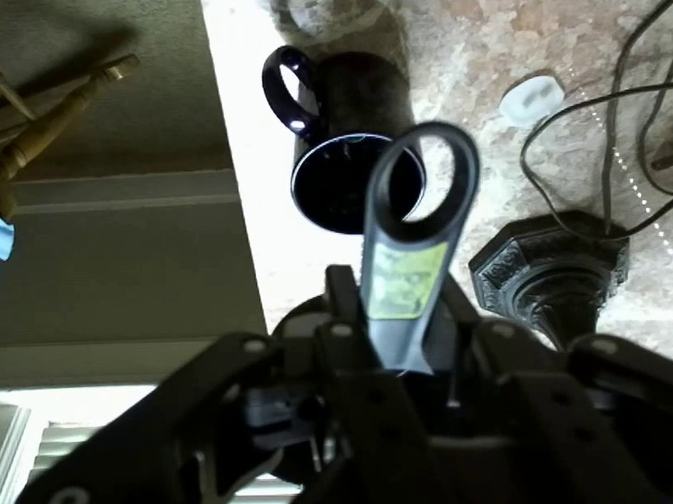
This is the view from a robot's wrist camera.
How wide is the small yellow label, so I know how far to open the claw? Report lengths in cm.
1.5 centimeters
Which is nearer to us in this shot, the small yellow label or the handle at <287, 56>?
the small yellow label
